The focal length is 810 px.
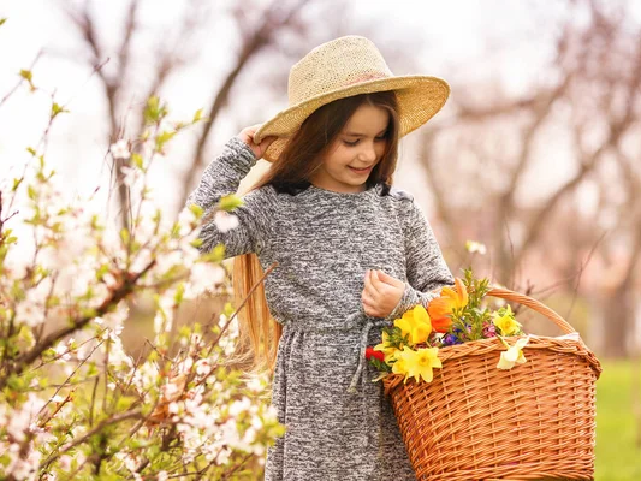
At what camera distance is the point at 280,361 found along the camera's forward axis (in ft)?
7.97

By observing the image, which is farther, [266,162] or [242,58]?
[242,58]

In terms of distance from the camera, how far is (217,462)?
66.1 inches

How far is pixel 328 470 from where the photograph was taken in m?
2.29

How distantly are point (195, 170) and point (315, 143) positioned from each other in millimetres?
5293

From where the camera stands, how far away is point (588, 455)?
2.05 m

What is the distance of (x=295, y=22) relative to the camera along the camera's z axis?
320 inches

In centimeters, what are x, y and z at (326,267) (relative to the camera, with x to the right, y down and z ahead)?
(2, 8, 239)

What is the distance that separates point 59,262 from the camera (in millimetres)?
1343

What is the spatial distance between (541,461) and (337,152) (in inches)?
40.3

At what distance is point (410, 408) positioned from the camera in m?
2.07

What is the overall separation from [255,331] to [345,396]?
52 centimetres

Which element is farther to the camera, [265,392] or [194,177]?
[194,177]

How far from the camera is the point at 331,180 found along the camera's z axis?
2536mm

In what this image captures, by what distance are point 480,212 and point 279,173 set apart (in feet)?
32.2

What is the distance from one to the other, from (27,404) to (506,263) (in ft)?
23.9

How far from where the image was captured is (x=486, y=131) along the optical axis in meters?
10.6

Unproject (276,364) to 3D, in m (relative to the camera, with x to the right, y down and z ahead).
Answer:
(-0.14, 0.38, 2.48)

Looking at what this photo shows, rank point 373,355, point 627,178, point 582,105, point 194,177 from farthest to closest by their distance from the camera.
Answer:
point 627,178 → point 582,105 → point 194,177 → point 373,355

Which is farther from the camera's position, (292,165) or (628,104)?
(628,104)

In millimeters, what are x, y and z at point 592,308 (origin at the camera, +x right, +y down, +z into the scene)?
(7407, 1852, 22244)

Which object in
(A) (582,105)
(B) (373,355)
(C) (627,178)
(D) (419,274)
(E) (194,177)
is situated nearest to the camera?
(B) (373,355)

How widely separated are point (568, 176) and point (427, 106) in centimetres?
813
